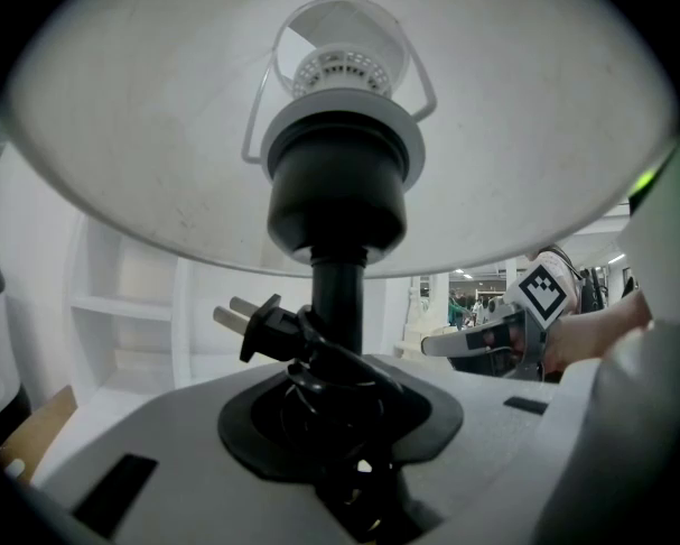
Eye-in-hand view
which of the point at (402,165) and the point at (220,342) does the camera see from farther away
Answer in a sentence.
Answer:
Comparing how far the point at (402,165) and the point at (220,342) are from the camera, the farther is the point at (220,342).
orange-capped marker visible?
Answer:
No
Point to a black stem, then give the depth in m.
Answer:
(336,291), 0.083 m
